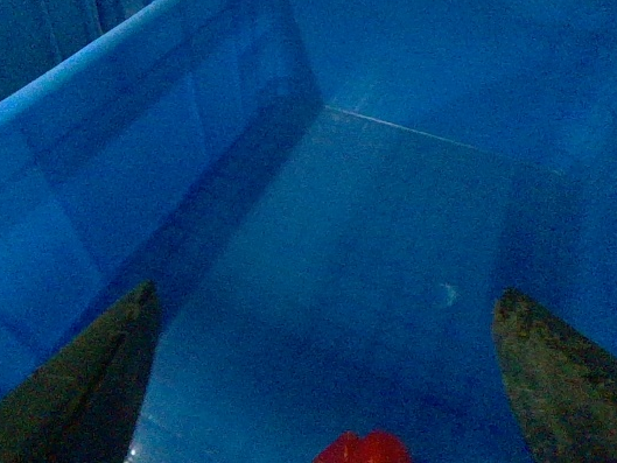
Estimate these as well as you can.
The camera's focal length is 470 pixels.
left or right the ribbed blue crate near column 41, row 172 ... left
estimated depth of the ribbed blue crate near column 41, row 172 (m) ... 0.26
